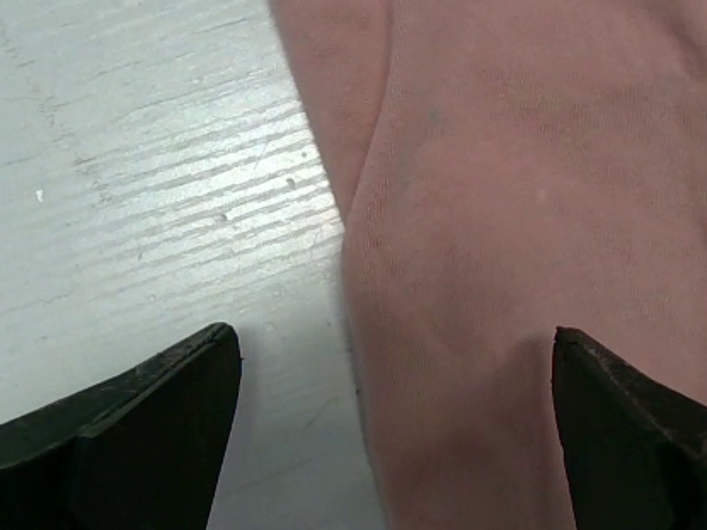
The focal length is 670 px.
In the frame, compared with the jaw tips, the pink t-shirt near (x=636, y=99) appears higher.
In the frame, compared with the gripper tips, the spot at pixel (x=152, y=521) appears lower.
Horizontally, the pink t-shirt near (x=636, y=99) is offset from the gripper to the right.
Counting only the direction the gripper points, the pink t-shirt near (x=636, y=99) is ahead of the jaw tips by 2.4 inches.
